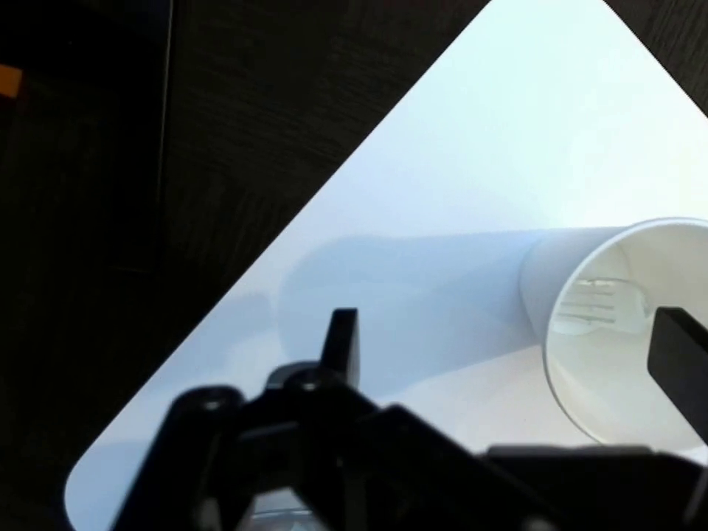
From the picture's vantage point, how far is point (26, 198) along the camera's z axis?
3.300 feet

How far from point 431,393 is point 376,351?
41mm

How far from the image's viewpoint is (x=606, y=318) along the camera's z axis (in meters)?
0.30

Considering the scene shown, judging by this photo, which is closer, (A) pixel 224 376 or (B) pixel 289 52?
(A) pixel 224 376

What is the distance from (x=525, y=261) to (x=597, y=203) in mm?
51

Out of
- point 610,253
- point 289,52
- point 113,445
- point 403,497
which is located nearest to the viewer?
point 403,497

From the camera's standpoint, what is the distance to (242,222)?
1026mm

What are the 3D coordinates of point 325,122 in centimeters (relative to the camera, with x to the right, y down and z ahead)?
(-5.0, -25.9, 99.1)

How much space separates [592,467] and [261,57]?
3.238ft

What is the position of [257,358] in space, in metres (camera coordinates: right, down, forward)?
(-0.056, 0.055, 0.322)

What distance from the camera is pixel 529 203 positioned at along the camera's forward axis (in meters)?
0.30

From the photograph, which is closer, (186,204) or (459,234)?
(459,234)

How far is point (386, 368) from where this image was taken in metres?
0.32

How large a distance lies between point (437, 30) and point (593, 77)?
0.74 m

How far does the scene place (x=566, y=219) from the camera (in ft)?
0.97

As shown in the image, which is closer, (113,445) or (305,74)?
(113,445)

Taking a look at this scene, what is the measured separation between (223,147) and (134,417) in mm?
740

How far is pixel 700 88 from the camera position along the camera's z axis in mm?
963

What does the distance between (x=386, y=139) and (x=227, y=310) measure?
13.3 cm

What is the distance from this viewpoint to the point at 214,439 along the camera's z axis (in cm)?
9.9

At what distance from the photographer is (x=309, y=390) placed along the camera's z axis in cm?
11.3

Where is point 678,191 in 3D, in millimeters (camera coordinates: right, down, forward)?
(181, -41, 288)

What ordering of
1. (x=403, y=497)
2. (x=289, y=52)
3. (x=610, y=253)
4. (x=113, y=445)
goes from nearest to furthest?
(x=403, y=497)
(x=610, y=253)
(x=113, y=445)
(x=289, y=52)
